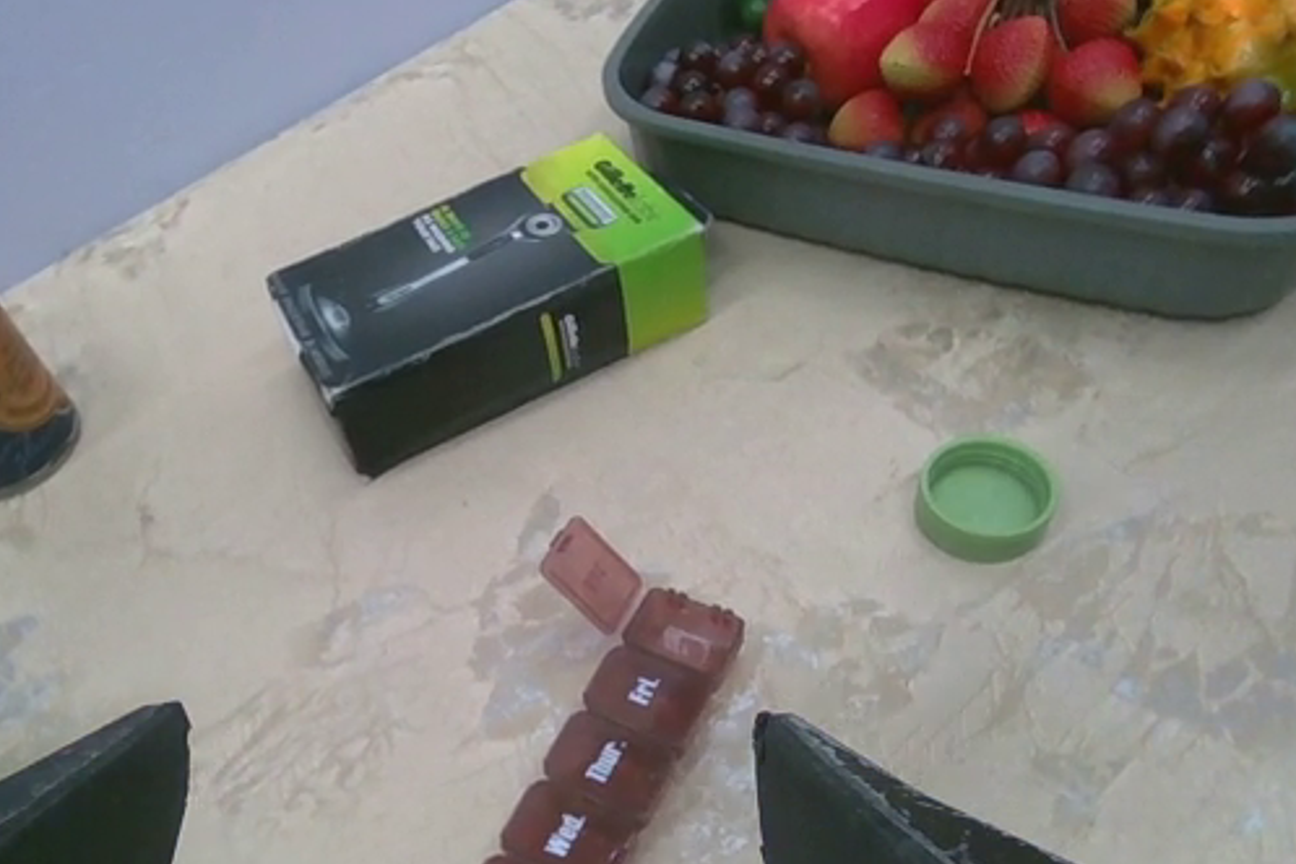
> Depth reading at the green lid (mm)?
It's 400 mm away.
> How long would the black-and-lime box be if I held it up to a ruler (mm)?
Maybe 185 mm.
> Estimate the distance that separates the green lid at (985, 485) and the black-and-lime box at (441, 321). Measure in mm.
I get 233 mm.
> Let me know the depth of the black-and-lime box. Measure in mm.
Looks like 438 mm.
